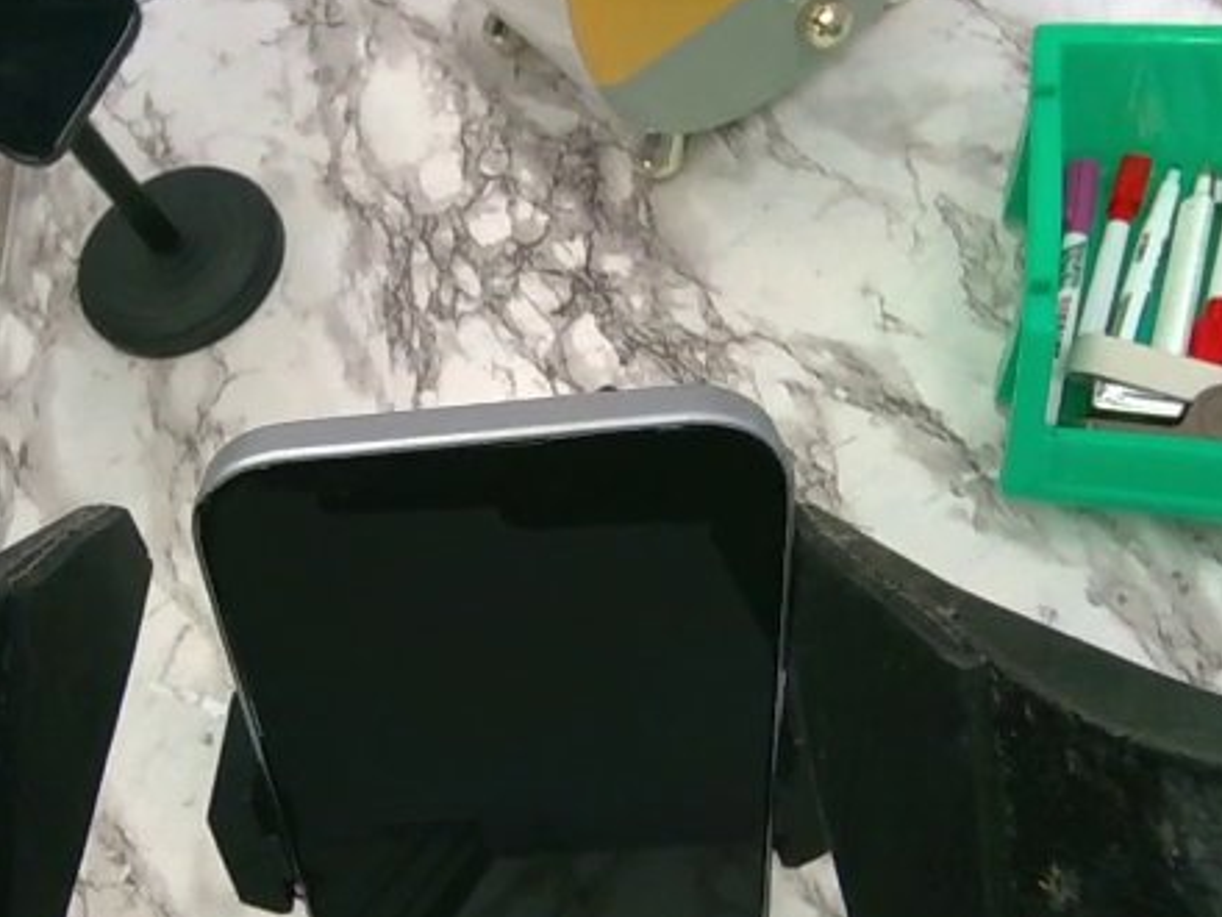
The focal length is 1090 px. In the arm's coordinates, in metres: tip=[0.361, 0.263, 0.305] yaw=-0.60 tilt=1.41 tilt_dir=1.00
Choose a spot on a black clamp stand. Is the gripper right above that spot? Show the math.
Black clamp stand: at (184, 257)
Going straight down, the gripper lands at: (449, 531)
Offset right in the image ≈ -0.204 m
Offset up in the image ≈ 0.280 m
Image right, in the arm's axes = (cos(yaw), sin(yaw)) = (cos(-0.60), sin(-0.60)) = (0.825, -0.565)
Image up, in the arm's axes = (-sin(yaw), cos(yaw)) = (0.565, 0.825)
Move = offset right × image right + offset up × image up = -0.204 × (0.825, -0.565) + 0.280 × (0.565, 0.825) = (-0.010, 0.346) m
Target = tip + move = (0.361, 0.263) + (-0.010, 0.346) = (0.351, 0.609) m
Length of the move = √((-0.010)² + 0.346²) = 0.346 m
Lined up (within 0.02 m)? 0.346 ≥ 0.02, so no
